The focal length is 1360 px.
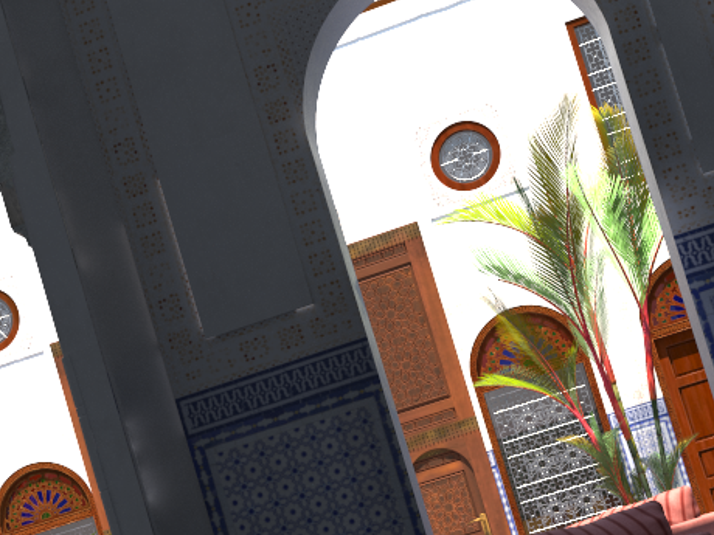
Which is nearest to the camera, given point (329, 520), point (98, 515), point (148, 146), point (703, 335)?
point (703, 335)

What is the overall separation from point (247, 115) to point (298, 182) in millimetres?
191

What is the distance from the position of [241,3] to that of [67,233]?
64 cm

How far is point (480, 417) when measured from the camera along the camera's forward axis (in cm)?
754

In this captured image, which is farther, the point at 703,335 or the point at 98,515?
the point at 98,515

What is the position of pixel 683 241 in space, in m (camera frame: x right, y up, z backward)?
(0.69, 0.05, -2.95)

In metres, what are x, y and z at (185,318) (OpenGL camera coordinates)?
(-0.39, -0.12, -3.09)

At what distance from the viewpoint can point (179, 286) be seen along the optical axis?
310 centimetres

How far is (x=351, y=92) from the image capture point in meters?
8.00

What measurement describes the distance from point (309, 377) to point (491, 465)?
462 centimetres

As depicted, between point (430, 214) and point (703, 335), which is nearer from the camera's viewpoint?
point (703, 335)

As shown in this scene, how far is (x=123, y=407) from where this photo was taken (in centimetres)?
309

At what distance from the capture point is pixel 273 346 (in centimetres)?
305

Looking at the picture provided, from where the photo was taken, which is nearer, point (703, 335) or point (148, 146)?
point (703, 335)

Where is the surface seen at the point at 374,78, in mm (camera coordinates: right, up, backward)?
(97, 1036, -7995)

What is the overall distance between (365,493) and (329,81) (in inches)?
209

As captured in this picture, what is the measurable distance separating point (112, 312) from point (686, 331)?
16.3 ft

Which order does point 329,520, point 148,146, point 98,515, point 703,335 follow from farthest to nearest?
1. point 98,515
2. point 148,146
3. point 329,520
4. point 703,335

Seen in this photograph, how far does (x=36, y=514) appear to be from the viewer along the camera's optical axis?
7876mm

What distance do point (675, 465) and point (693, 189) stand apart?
4.04m

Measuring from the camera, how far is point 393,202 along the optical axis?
25.8 ft

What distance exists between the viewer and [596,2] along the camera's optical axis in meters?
3.07

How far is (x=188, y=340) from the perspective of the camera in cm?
308
